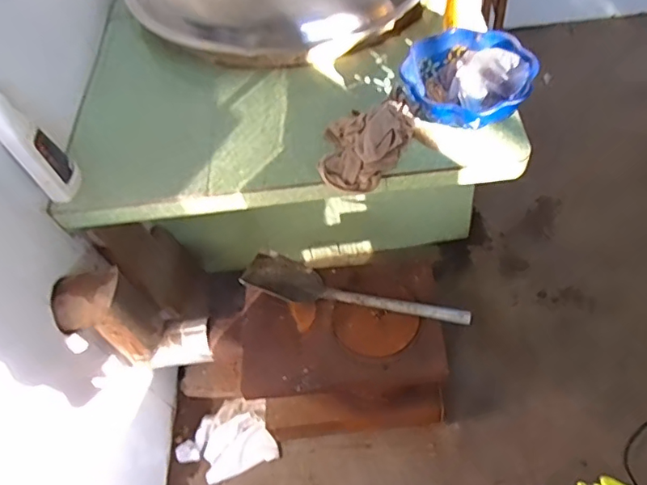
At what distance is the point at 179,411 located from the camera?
1456mm

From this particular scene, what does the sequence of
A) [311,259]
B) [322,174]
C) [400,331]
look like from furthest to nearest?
[311,259] → [400,331] → [322,174]

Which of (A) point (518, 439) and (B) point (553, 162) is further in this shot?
(B) point (553, 162)

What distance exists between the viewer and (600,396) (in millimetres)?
1374

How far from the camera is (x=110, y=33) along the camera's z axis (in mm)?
1350

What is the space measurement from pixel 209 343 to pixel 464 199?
0.92 meters

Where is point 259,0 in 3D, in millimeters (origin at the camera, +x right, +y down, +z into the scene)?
(-146, -590, 1339)

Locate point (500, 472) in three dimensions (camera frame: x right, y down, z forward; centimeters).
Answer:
(45.1, 58.6, 124.6)

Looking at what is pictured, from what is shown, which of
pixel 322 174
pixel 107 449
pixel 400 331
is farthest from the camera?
pixel 107 449

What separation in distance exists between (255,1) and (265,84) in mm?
306

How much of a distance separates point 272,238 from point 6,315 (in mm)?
830

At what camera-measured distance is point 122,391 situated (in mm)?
1270

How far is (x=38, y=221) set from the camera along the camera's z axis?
101.5 cm

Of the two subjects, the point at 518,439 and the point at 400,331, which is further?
the point at 518,439

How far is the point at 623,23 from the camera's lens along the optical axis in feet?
7.82

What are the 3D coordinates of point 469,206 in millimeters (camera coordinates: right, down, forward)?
(479, -116, 1641)

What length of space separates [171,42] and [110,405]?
33.74 inches

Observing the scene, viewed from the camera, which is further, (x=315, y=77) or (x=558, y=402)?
(x=558, y=402)

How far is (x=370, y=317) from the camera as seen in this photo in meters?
1.13

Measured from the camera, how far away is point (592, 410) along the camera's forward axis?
1.37m

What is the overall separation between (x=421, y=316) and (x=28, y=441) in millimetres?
801

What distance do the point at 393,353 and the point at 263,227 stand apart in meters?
0.67

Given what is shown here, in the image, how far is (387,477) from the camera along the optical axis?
1.25 metres
